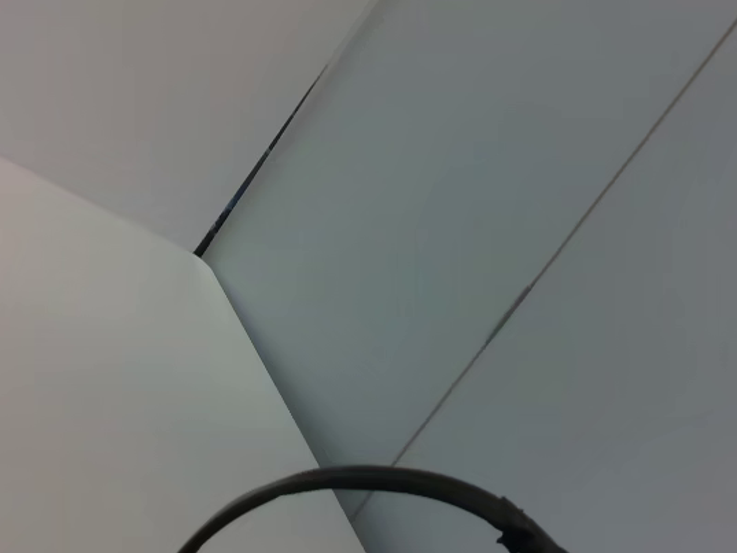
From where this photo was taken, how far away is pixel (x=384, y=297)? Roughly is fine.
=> Roughly 63 cm from the viewpoint.
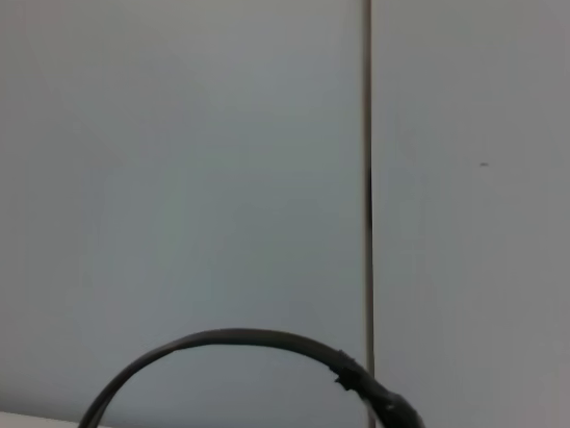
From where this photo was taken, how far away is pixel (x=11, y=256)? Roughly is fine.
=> Roughly 55 cm from the viewpoint.
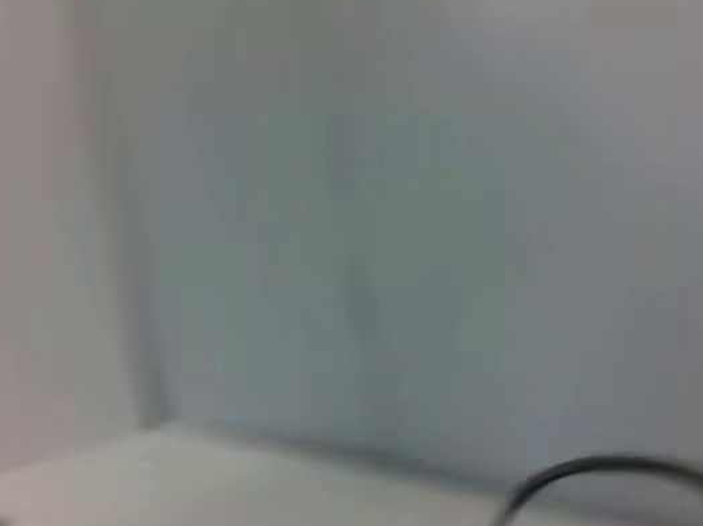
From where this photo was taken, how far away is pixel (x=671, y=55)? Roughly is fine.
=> Roughly 50 cm from the viewpoint.
